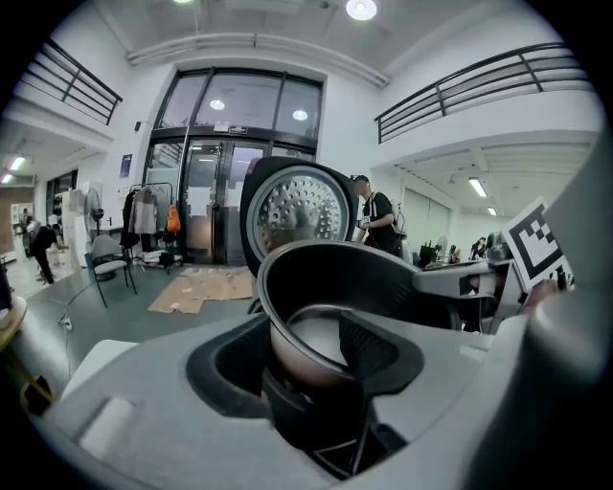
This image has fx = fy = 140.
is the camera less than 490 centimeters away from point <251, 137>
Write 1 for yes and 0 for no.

1

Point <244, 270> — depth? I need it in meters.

2.529 meters.

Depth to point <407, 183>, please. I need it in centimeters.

313.8 centimeters.

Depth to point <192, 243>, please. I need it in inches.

93.5 inches.

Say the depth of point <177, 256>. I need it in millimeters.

2210 millimeters.

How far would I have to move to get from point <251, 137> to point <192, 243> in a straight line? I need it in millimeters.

2310 millimeters.

